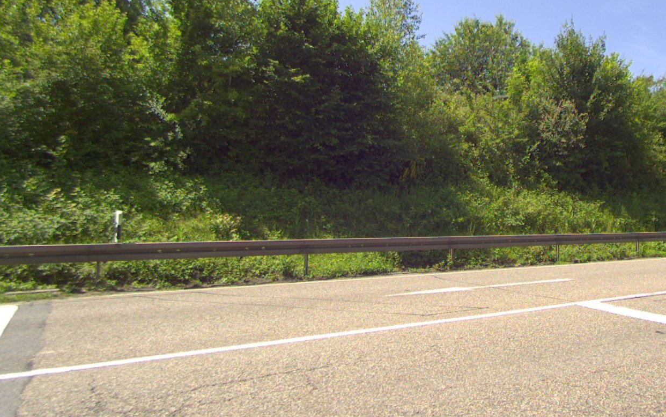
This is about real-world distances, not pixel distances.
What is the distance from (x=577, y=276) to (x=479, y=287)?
3.04 meters

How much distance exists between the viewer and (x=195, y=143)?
1457 centimetres

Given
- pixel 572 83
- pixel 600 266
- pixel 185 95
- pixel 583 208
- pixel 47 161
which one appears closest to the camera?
pixel 600 266

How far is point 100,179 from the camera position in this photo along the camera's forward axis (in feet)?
44.0

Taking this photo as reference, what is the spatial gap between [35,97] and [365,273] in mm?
8772

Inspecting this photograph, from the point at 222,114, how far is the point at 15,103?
457cm

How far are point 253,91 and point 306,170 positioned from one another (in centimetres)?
282

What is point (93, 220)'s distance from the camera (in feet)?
38.6

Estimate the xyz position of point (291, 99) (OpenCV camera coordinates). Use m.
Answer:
(-1.14, -2.96, 15.10)

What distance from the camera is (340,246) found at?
11959 mm

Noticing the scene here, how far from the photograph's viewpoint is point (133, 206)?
41.6 ft

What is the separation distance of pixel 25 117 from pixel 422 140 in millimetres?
12084

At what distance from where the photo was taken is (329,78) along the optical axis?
1608 centimetres

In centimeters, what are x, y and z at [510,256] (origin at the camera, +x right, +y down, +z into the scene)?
(531, 138, 1536)

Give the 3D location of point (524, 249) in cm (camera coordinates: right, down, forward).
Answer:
(586, 123, 1563)

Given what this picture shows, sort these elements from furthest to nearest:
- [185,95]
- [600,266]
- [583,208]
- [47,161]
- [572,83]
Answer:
[572,83] > [583,208] > [185,95] > [47,161] > [600,266]

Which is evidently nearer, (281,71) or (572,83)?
(281,71)

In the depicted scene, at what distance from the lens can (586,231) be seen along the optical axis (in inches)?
614

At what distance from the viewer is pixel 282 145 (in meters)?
16.1

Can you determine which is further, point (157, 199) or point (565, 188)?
point (565, 188)

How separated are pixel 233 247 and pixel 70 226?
11.3 ft

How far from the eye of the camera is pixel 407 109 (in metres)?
19.0
